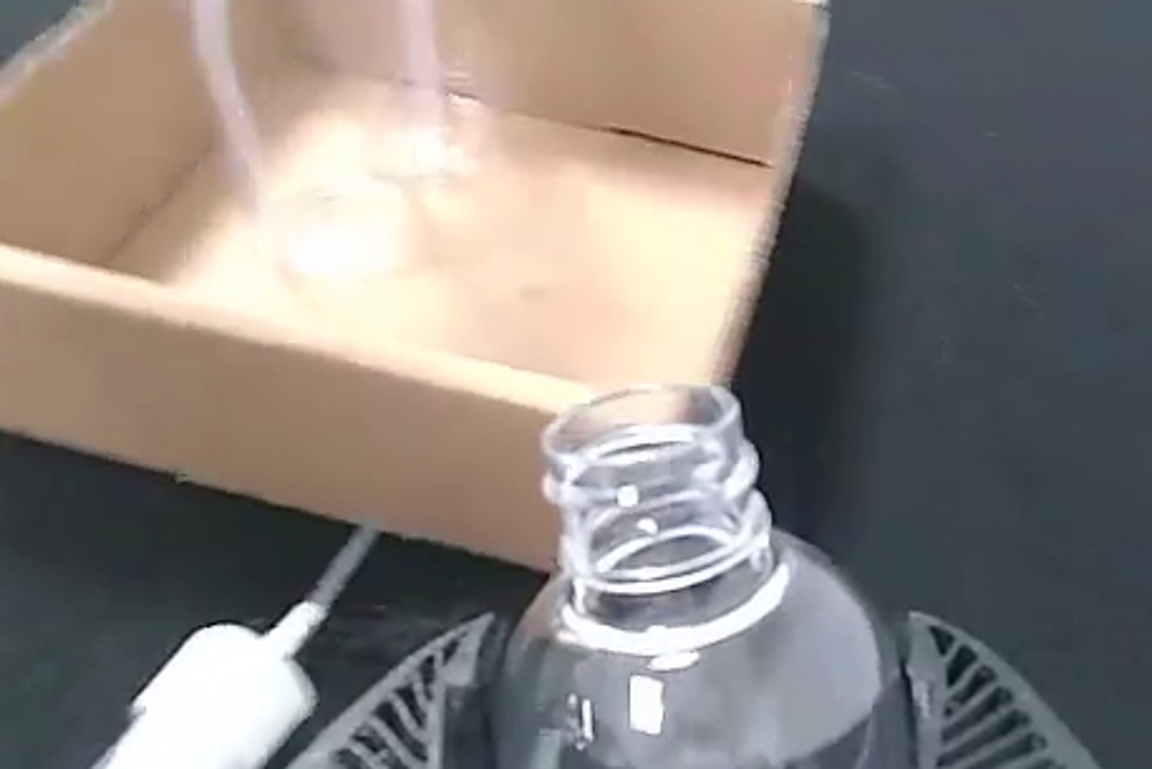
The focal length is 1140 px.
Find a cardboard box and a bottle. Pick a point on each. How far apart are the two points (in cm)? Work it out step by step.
Cardboard box: at (102, 301), depth ≈ 19.8 cm
Bottle: at (702, 704), depth ≈ 10.2 cm
Gap across the image ≈ 11.4 cm
Depth gap = 19.8 - 10.2 = 9.6 cm
Total distance = √(gap across the image² + depth gap²) = √(11.4² + 9.6²) = 14.9 cm
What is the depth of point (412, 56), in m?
0.286
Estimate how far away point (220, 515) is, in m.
0.233
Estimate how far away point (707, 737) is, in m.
0.102
